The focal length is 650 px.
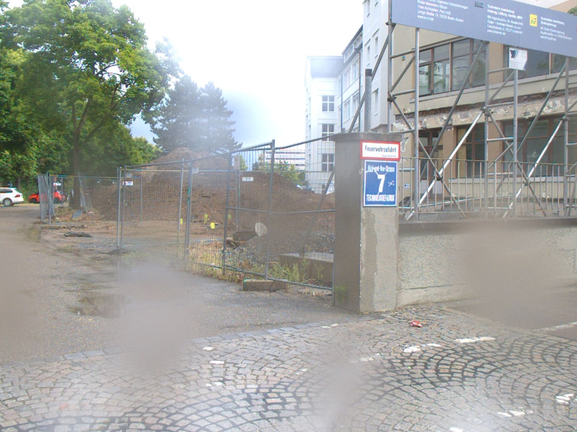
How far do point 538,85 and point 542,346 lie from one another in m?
25.2

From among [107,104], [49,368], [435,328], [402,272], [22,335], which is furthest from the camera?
[107,104]

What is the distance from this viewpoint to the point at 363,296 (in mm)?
7349

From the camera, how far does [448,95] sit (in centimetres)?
3333

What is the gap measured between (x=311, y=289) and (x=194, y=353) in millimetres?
3365

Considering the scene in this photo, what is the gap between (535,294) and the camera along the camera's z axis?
883 centimetres

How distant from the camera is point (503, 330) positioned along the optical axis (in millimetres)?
6748

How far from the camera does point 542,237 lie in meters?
9.13

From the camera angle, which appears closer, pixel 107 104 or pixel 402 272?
pixel 402 272

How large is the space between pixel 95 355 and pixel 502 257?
5544 millimetres

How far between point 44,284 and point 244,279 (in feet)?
9.49

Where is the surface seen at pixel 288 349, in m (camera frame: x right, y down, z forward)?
(0.00, 1.12, 5.75)

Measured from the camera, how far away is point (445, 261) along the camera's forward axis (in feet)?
26.7

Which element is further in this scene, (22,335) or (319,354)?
(22,335)

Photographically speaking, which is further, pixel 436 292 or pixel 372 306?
pixel 436 292

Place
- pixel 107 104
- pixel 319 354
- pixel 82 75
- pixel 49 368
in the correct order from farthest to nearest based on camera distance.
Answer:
pixel 107 104, pixel 82 75, pixel 319 354, pixel 49 368

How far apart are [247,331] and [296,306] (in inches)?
49.9

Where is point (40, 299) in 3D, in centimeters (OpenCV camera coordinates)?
(-307, 99, 801)

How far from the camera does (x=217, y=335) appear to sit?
20.6ft

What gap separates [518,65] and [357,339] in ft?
18.4

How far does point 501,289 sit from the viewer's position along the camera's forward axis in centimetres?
868

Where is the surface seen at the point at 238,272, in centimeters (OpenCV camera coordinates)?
(-78, 85, 1015)

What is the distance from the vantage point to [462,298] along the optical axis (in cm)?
832
